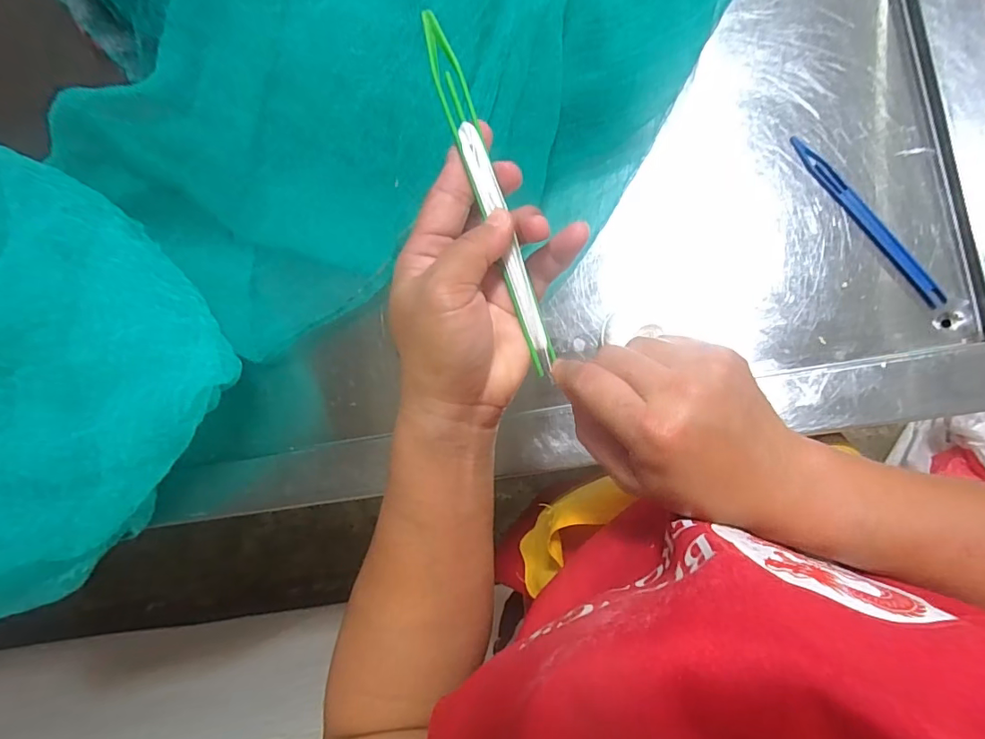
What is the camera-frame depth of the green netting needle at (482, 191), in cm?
25.5
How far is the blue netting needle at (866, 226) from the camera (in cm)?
41.6
